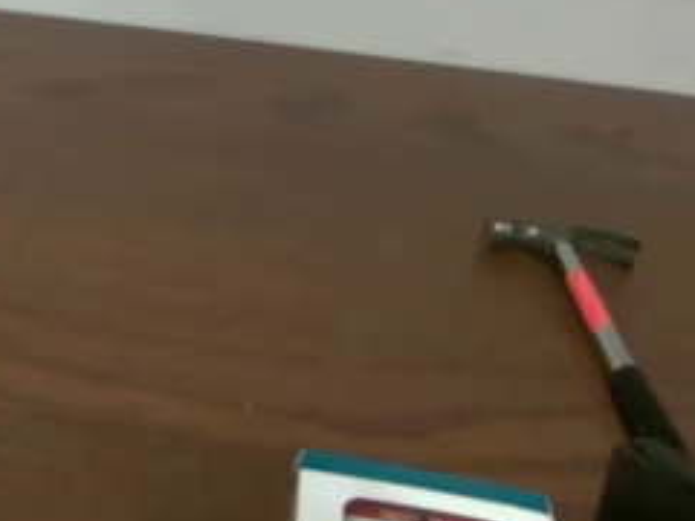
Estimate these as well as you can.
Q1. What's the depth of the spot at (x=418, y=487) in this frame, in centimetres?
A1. Approximately 30.3 centimetres

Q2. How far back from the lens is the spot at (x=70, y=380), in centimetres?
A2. Approximately 33.5 centimetres

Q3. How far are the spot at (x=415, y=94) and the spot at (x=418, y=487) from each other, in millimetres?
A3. Approximately 324 millimetres

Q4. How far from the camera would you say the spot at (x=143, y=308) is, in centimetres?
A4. Approximately 37.6 centimetres

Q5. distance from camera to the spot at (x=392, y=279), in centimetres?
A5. Approximately 42.4 centimetres

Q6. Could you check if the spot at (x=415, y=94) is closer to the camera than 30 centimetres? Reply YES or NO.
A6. NO

